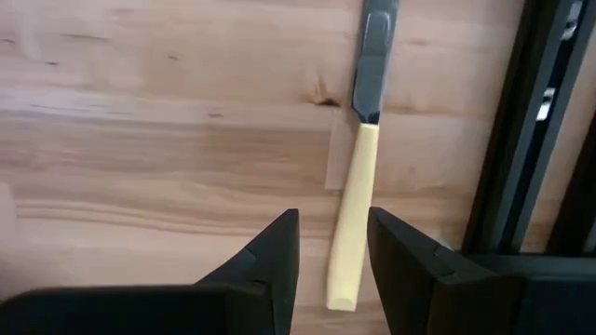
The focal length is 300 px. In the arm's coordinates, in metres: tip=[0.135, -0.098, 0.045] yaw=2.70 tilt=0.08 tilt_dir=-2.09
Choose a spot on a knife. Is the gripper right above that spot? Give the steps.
Knife: at (355, 177)
Where the gripper would land: (324, 173)
Gap right in the picture ≈ 0.016 m
Gap up in the picture ≈ -0.001 m
Picture right, in the arm's axes = (cos(yaw), sin(yaw)) = (cos(2.70), sin(2.70)) = (-0.904, 0.427)
Picture up, in the arm's axes = (-sin(yaw), cos(yaw)) = (-0.427, -0.904)
Move = gap right · picture right + gap up · picture up = 0.016 · (-0.904, 0.427) + (-0.001) · (-0.427, -0.904) = (-0.014, 0.008) m
New position = tip + move = (0.135, -0.098) + (-0.014, 0.008) = (0.121, -0.090) m
Distance to move = √((-0.014)² + 0.008²) = 0.016 m
Lined up (within 0.02 m)? 0.016 < 0.02, so yes
